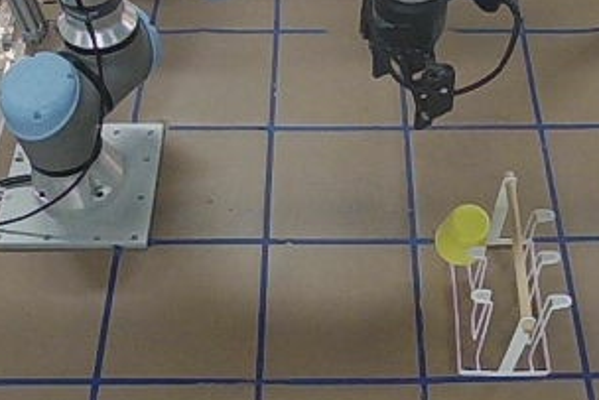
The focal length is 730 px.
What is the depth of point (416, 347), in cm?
108.8
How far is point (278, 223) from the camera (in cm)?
120.1
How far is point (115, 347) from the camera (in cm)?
109.0
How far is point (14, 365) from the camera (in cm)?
107.6
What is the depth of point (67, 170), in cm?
111.3
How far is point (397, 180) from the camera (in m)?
1.24
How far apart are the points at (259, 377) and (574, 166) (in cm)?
65.1
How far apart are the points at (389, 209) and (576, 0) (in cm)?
64.2
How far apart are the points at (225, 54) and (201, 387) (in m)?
0.68
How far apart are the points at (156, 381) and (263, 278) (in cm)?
22.6
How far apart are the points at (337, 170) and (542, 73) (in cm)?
44.3
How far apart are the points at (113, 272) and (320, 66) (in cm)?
55.4
